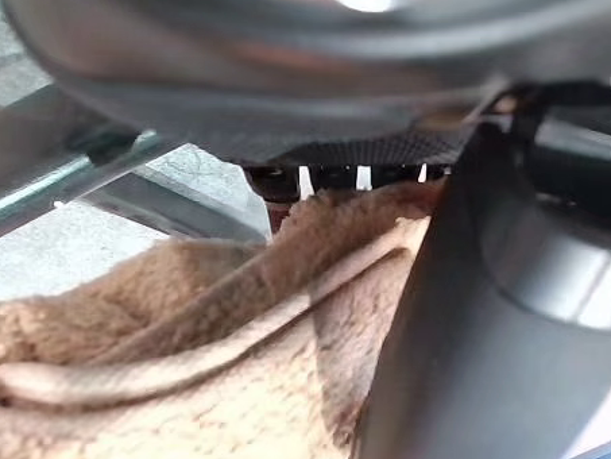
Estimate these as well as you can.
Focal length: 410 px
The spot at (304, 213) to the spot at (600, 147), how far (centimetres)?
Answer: 6.4 centimetres
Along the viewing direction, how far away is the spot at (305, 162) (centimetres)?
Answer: 9.3 centimetres
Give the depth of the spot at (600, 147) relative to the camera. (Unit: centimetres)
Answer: 4.6 centimetres
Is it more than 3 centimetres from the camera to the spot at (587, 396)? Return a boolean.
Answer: true
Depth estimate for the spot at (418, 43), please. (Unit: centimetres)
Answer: 4.3 centimetres
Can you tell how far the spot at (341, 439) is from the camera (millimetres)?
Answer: 89 millimetres
